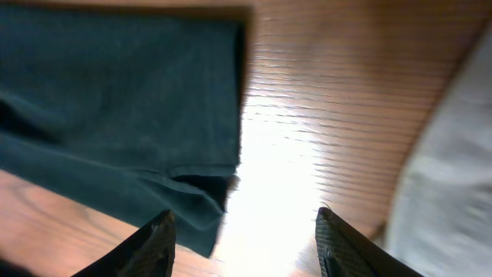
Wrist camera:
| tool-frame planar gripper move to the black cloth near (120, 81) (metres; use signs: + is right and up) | (-0.093, 0.032) |
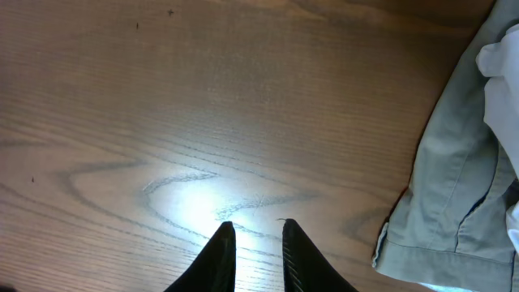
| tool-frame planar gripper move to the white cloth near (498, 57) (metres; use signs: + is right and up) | (0.224, 0.044) |
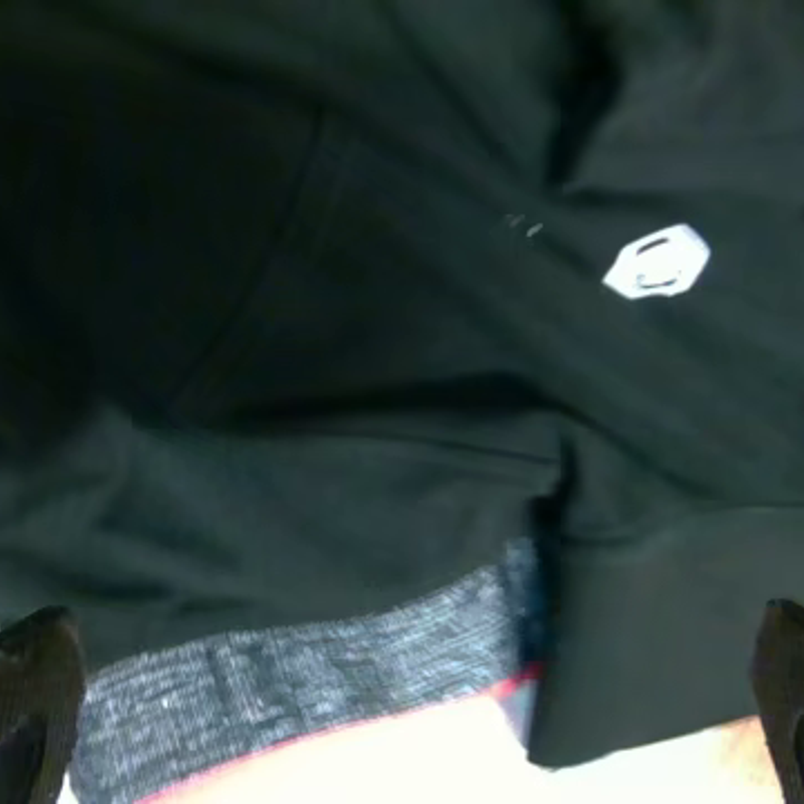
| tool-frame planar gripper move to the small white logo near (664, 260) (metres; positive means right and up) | (0.066, 0.025) |
